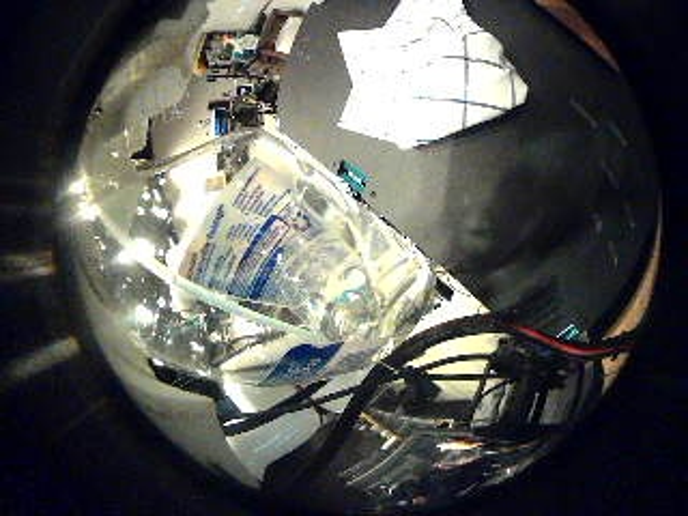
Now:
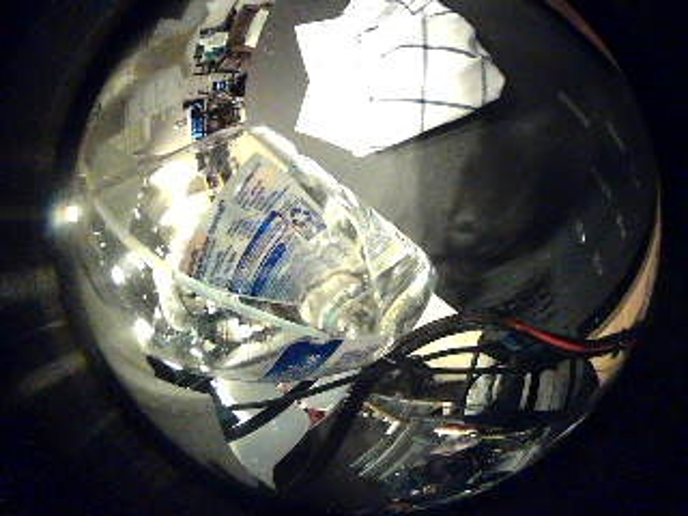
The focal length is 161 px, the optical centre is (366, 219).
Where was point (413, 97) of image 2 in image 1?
[454, 104]
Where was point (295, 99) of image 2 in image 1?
[335, 100]
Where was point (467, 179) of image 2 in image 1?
[494, 179]
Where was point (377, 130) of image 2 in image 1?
[419, 129]
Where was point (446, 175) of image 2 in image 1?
[475, 175]
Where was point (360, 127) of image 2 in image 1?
[402, 127]
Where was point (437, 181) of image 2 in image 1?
[467, 180]
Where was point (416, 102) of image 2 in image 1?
[455, 108]
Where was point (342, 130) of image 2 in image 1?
[385, 128]
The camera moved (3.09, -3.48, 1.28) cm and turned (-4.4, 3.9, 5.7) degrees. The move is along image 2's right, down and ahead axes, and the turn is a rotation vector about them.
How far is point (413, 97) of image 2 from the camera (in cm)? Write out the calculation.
Same point in image 1: (454, 104)
Lens distortion: too large to triangulate
Depth by eye ≈ 12.7 cm
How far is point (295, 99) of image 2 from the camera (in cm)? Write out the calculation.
Same point in image 1: (335, 100)
Lens distortion: too large to triangulate
Depth by eye ≈ 28.5 cm
